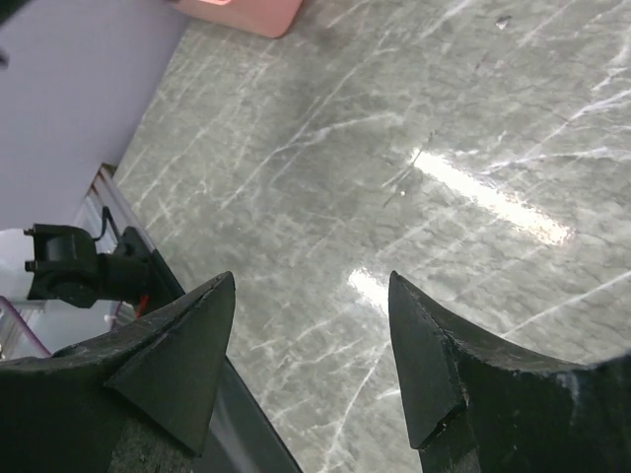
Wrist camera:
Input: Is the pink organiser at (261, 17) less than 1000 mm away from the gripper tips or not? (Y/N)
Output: Y.
